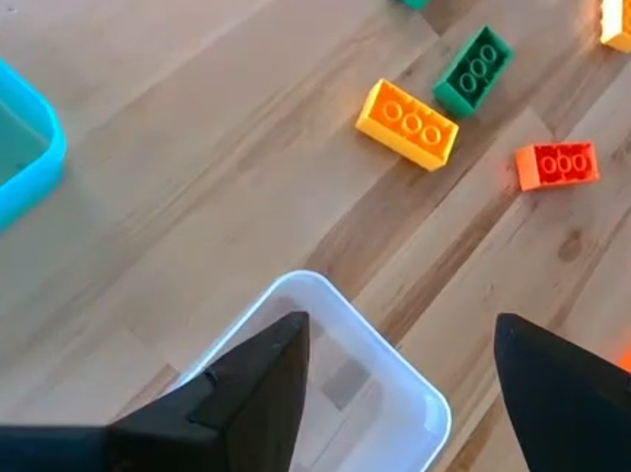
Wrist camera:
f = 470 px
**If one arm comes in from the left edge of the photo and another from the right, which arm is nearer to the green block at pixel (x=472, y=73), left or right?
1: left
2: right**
2

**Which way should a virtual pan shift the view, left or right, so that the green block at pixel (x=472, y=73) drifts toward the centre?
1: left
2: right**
2

